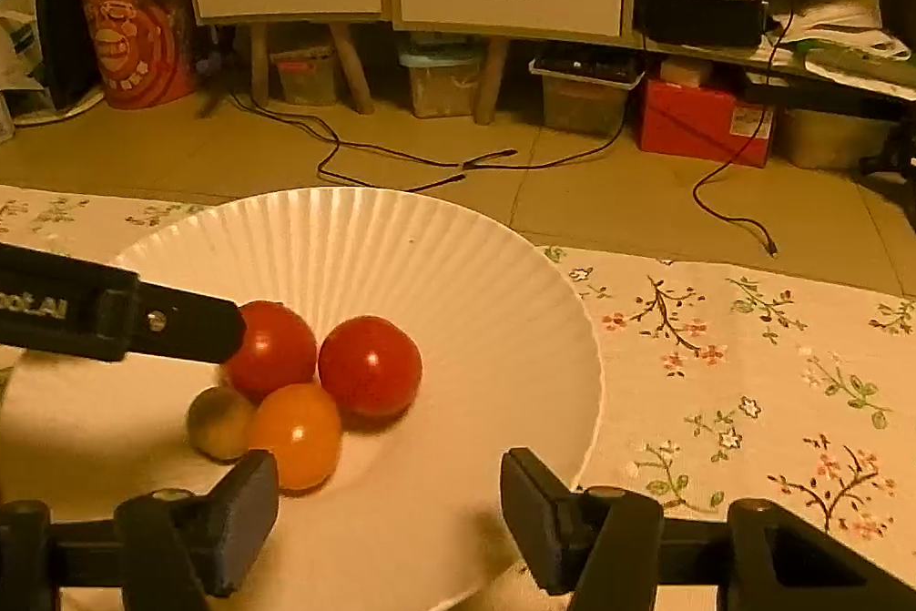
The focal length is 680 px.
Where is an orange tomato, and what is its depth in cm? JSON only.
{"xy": [300, 426], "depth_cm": 21.2}
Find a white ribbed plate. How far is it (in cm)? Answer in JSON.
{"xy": [361, 557], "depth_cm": 18.5}
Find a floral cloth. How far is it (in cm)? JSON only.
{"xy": [912, 430], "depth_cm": 21.0}
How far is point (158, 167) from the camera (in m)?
1.143
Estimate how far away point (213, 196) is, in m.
1.050
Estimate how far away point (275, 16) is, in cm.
110.6
